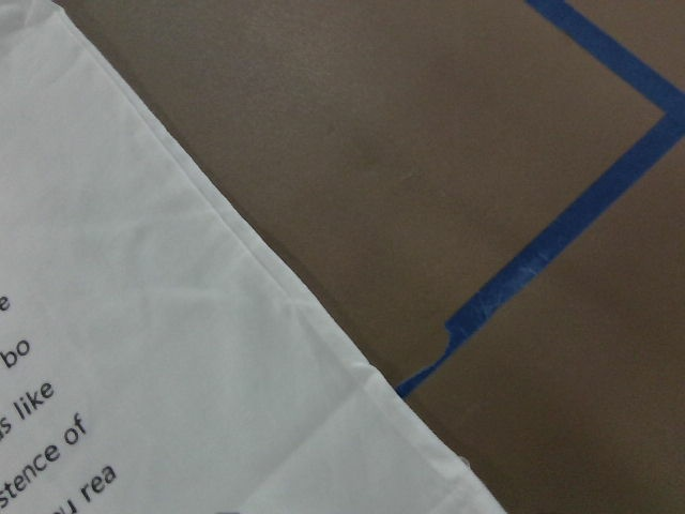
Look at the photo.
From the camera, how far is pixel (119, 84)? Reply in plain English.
Maybe 23.0 cm.
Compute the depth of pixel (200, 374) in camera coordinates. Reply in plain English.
Looks like 19.9 cm.
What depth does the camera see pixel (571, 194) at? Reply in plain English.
It's roughly 18.5 cm from the lens.
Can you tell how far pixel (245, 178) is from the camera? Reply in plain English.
I'd estimate 21.1 cm.
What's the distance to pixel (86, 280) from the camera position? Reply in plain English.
It's about 21.4 cm away.
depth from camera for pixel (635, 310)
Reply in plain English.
I'd estimate 17.4 cm.
